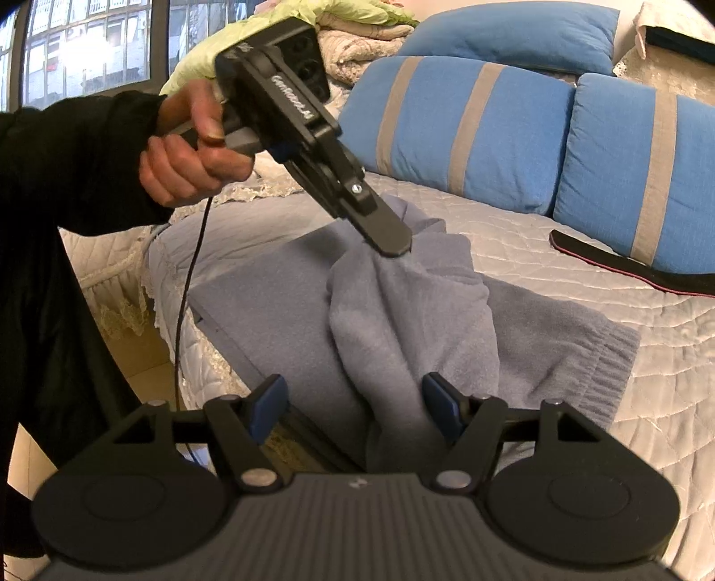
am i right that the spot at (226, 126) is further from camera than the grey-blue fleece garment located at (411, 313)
Yes
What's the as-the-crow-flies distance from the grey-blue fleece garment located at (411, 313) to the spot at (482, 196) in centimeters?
53.0 centimetres
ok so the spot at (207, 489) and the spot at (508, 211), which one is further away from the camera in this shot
The spot at (508, 211)
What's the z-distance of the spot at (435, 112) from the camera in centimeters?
61.5 centimetres
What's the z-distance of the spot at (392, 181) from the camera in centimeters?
73.9 centimetres
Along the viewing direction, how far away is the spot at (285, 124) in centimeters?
14.4 centimetres
